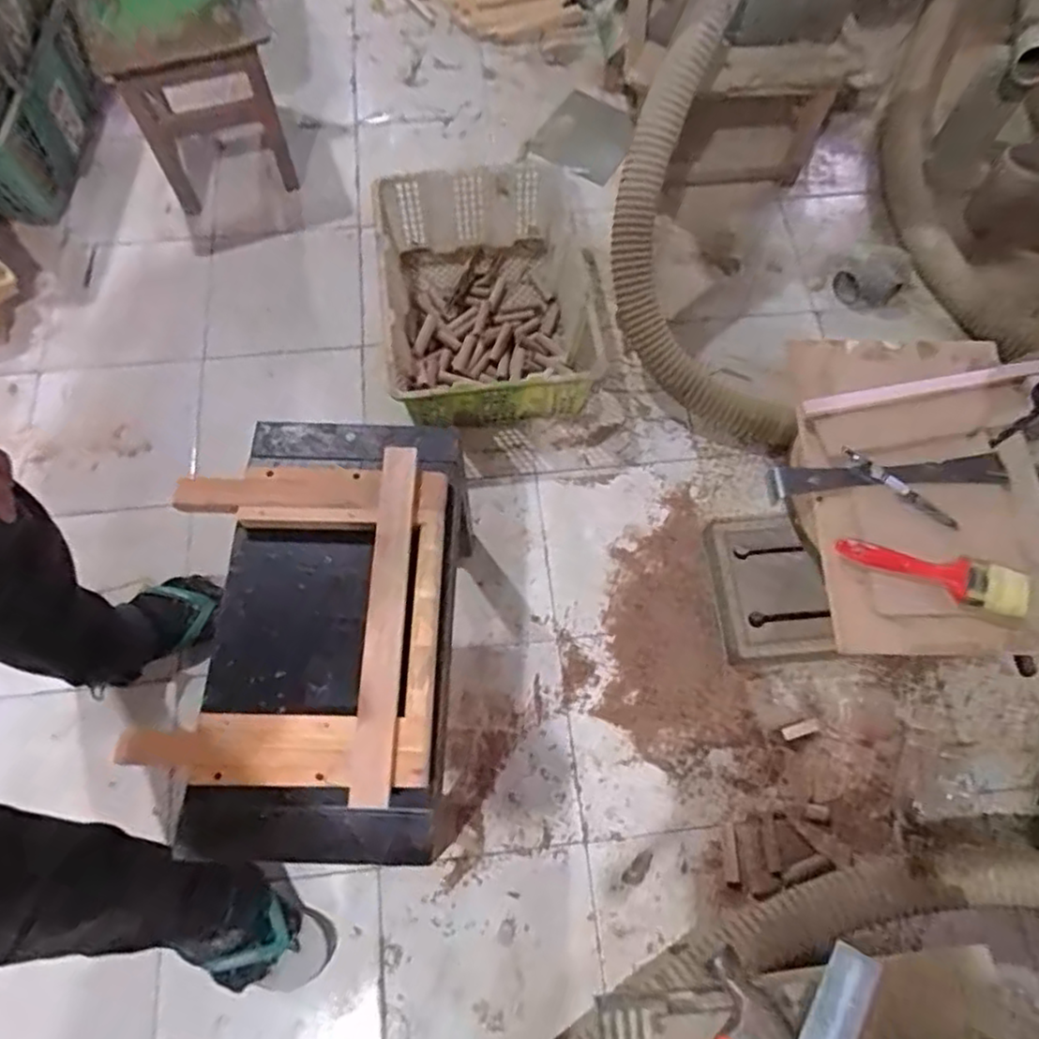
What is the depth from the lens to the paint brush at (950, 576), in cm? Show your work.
Edges: (836, 543), (1030, 599)
Physical size parallel to the image plane ≈ 20.7 cm
Size in pixels = sqrt((1030 - 836)^2 + (599 - 543)^2) = 202 px
Focal length ≈ 680 px
Distance from the camera = focal length * physical size / size in pixels = 680 * 20.7 / 202 = 69.7 cm
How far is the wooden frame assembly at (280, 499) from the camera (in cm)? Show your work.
Edges: (384, 449), (384, 808)
Physical size parallel to the image plane ≈ 38.3 cm
Size in pixels = 808 - 449 = 359 px
Distance from the camera = focal length * physical size / size in pixels = 680 * 38.3 / 359 = 72.5 cm
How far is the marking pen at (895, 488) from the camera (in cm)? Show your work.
Edges: (844, 452), (958, 525)
Physical size parallel to the image plane ≈ 14.5 cm
Size in pixels = sqrt((958 - 844)^2 + (525 - 452)^2) = 135 px
Distance from the camera = focal length * physical size / size in pixels = 680 * 14.5 / 135 = 73.0 cm
